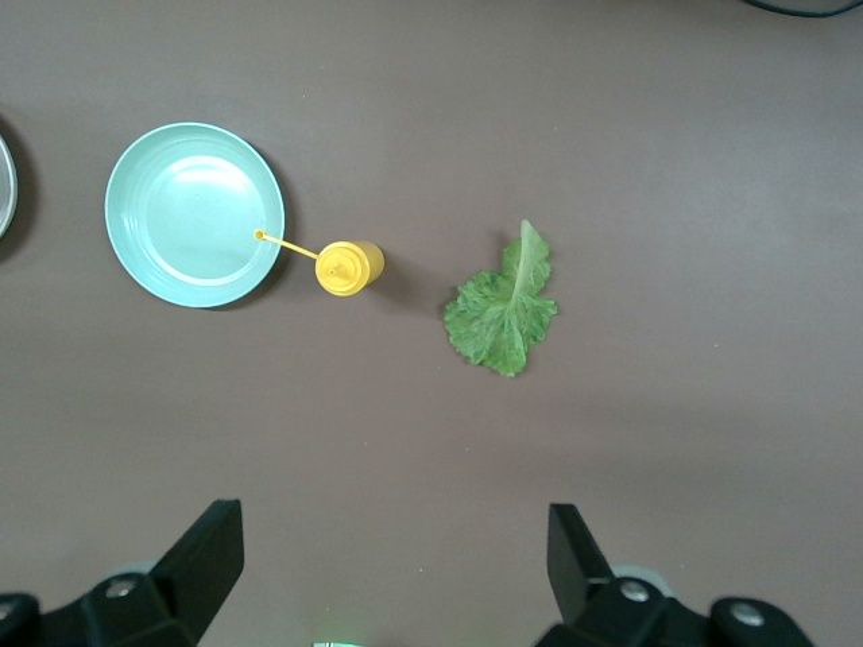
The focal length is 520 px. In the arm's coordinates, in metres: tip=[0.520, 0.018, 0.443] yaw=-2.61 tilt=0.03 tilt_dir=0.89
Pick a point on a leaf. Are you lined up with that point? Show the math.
Leaf: at (499, 316)
Where the gripper would land: (433, 328)
Offset right in the image ≈ 0.075 m
Offset up in the image ≈ 0.015 m
Image right, in the arm's axes = (cos(yaw), sin(yaw)) = (cos(-2.61), sin(-2.61)) = (-0.862, -0.507)
Image up, in the arm's axes = (-sin(yaw), cos(yaw)) = (0.507, -0.862)
Move = offset right · image right + offset up · image up = 0.075 · (-0.862, -0.507) + 0.015 · (0.507, -0.862) = (-0.057, -0.051) m
Target = tip + move = (0.520, 0.018) + (-0.057, -0.051) = (0.463, -0.033) m
Distance to move = √((-0.057)² + (-0.051)²) = 0.076 m
Lined up (within 0.02 m)? 0.076 ≥ 0.02, so no
